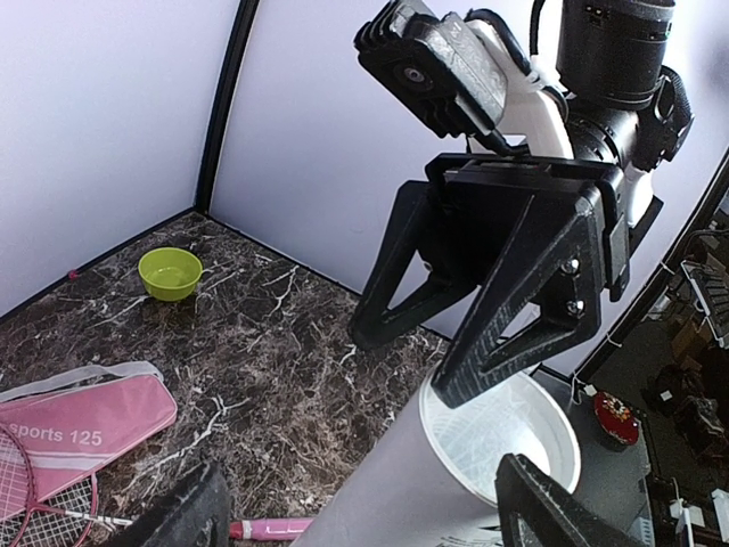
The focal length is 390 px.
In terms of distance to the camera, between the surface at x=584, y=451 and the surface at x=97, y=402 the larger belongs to the surface at x=584, y=451.
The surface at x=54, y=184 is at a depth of 19.1 in.
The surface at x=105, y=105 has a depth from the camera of 20.2 in.
